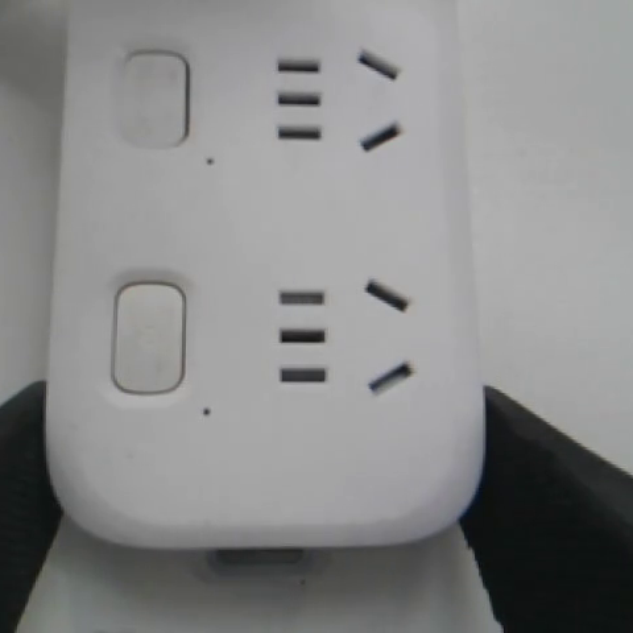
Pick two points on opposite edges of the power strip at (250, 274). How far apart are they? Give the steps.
True span ≈ 6.3 cm
Edges: (53, 274), (472, 274)
Span in pixels = 472 − 53 = 419 px
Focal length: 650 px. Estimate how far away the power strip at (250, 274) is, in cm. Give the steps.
Depth = focal length × true span / span in pixels = 650 × 6.3 / 419 = 9.8 cm
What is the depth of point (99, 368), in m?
0.092
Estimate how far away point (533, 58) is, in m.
0.147
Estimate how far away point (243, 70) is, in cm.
10.4
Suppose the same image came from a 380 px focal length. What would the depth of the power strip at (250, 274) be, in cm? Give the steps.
Depth = focal length × true span / span in pixels = 380 × 6.3 / 419 = 5.7 cm
